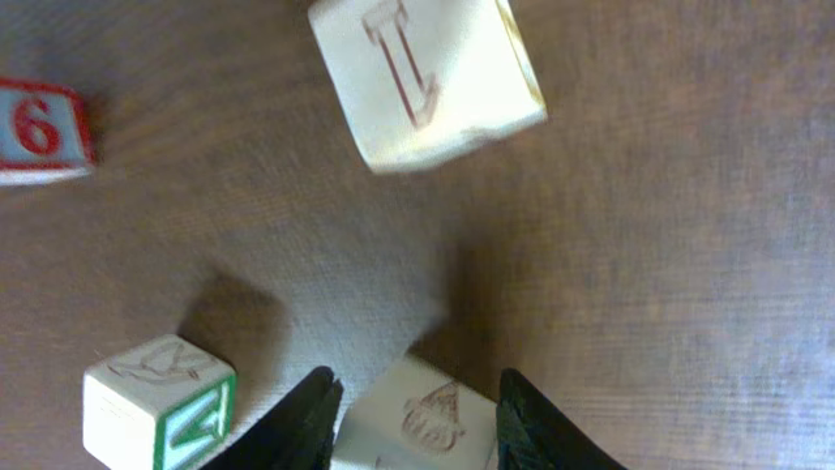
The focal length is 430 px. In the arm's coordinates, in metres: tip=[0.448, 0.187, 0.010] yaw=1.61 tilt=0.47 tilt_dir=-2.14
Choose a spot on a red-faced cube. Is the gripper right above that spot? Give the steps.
Red-faced cube: pixel (45, 135)
Going straight down, the gripper lands at: (433, 363)
Gap right in the picture ≈ -0.134 m
Gap up in the picture ≈ 0.058 m
Picture right, in the arm's axes = (cos(yaw), sin(yaw)) = (cos(1.61), sin(1.61)) = (-0.039, 0.999)
Picture up, in the arm's axes = (-sin(yaw), cos(yaw)) = (-0.999, -0.039)
Move = gap right · picture right + gap up · picture up = -0.134 · (-0.039, 0.999) + 0.058 · (-0.999, -0.039) = (-0.053, -0.136) m
Target = tip + move = (0.448, 0.187) + (-0.053, -0.136) = (0.395, 0.051) m
Distance to move = √((-0.053)² + (-0.136)²) = 0.146 m
Lined up (within 0.02 m)? 0.146 ≥ 0.02, so no
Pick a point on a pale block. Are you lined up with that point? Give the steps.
Pale block: pixel (427, 63)
Going straight down, the gripper lands at: (433, 363)
Gap right in the picture ≈ 0.008 m
Gap up in the picture ≈ 0.066 m
Picture right, in the arm's axes = (cos(yaw), sin(yaw)) = (cos(1.61), sin(1.61)) = (-0.039, 0.999)
Picture up, in the arm's axes = (-sin(yaw), cos(yaw)) = (-0.999, -0.039)
Move = gap right · picture right + gap up · picture up = 0.008 · (-0.039, 0.999) + 0.066 · (-0.999, -0.039) = (-0.066, 0.005) m
Target = tip + move = (0.448, 0.187) + (-0.066, 0.005) = (0.382, 0.192) m
Distance to move = √((-0.066)² + 0.005²) = 0.066 m
Lined up (within 0.02 m)? 0.066 ≥ 0.02, so no
